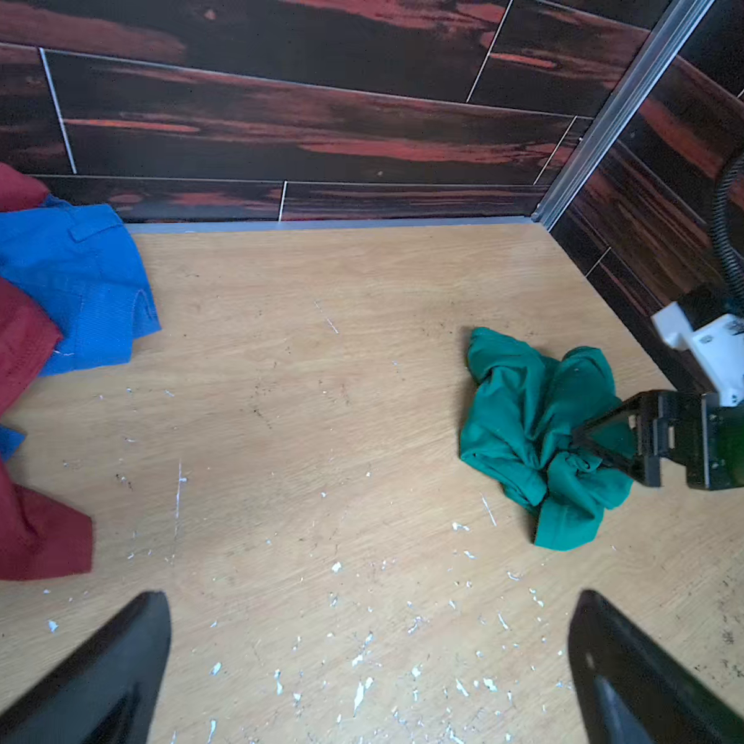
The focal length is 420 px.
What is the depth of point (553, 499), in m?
0.401
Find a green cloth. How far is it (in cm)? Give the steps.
Pixel: (537, 396)
Endpoints: (537, 545), (556, 359)
Span in pixels = √((556 - 537)² + (545 - 359)²) = 187 px
Real span ≈ 20.5 cm
Depth = focal length · real span / span in pixels = 420 · 20.5 / 187 = 46.0 cm
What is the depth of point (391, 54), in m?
0.444
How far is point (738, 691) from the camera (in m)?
0.379
